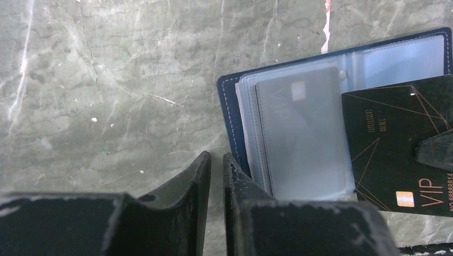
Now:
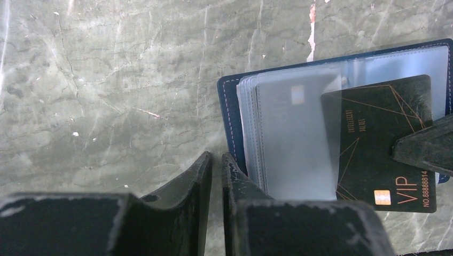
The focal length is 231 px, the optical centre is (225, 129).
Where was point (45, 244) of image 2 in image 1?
on the gripper
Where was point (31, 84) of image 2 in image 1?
[53, 70]
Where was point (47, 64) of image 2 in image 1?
[69, 51]
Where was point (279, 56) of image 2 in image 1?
[294, 46]
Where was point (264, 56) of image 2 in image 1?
[279, 45]
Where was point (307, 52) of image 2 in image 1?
[322, 41]
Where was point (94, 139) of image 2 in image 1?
[111, 125]
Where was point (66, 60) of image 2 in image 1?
[86, 47]
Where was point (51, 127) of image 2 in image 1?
[71, 112]
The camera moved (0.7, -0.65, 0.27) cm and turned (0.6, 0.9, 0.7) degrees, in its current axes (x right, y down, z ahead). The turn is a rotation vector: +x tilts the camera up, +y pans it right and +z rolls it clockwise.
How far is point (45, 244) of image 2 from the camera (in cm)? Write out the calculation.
Same point in image 1: it moves with the camera, so can't triangulate
Depth by eye: about 3.0 cm
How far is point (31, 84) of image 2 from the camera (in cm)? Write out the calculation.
Same point in image 1: (53, 70)
Lens distortion: small
Without the rotation = (53, 70) rotated by (-0.6, -0.9, -0.7) degrees = (47, 74)
Parallax in x = 47 - 31 = 16 px
Pixels from centre = 47 - 225 = -178 px
Depth = (focal length * move right - pixels from centre * move ahead) / parallax = (231 * 0.7 - (-178) * 0.27) / 16 = (161.7 - (-48.06)) / 16 = 209.76 / 16 = 13.1 cm
